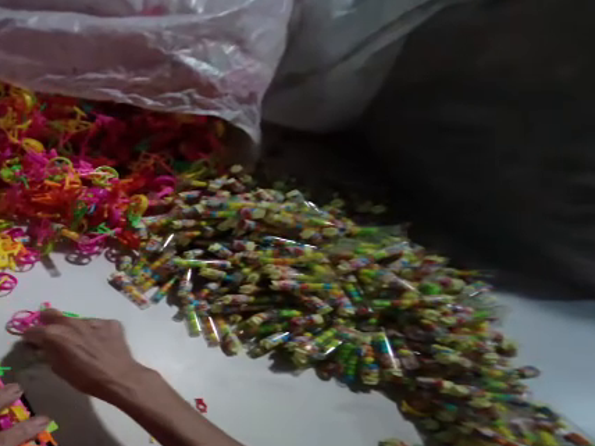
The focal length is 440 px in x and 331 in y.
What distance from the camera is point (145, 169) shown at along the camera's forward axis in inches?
22.74

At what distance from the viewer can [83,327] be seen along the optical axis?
12.84 inches

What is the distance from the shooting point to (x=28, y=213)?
0.492 m

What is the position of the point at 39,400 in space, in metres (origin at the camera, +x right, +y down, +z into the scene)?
(-0.179, 0.193, 0.326)

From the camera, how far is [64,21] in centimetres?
48.5

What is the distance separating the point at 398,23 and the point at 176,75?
7.37 inches

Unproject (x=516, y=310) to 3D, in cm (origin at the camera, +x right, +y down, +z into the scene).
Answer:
(21.6, 13.8, 70.3)

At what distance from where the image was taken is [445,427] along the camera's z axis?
498 millimetres

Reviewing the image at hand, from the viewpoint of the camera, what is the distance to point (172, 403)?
0.296 m

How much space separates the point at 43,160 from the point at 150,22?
190 mm

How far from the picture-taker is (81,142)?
55.9cm

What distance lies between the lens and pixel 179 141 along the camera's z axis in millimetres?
619

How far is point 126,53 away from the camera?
1.653 feet

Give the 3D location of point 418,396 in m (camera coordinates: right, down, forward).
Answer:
(0.112, 0.212, 0.515)
